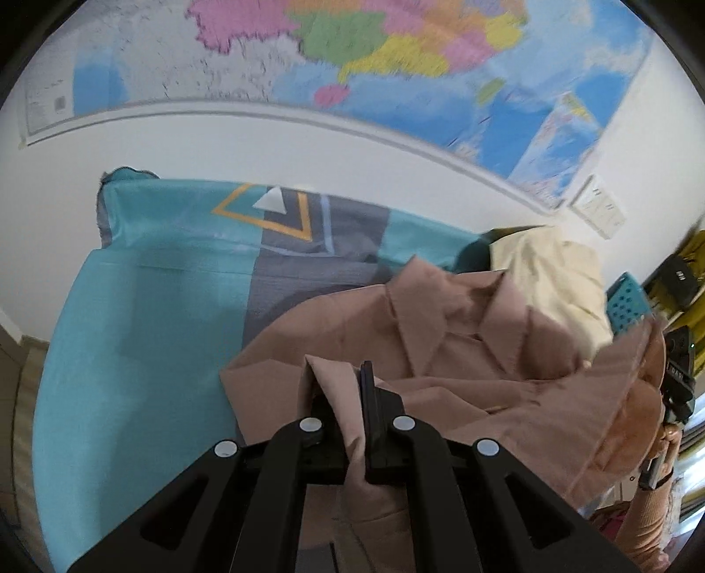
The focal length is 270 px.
distance from camera to the cream garment:
13.8 inches
sensor-to-surface at (x=389, y=191) distance:
13.6 inches
est. distance the surface at (x=241, y=457) to the large map seen at (x=353, y=66):
12.9 inches
camera depth of the surface at (x=543, y=329):
11.4 inches
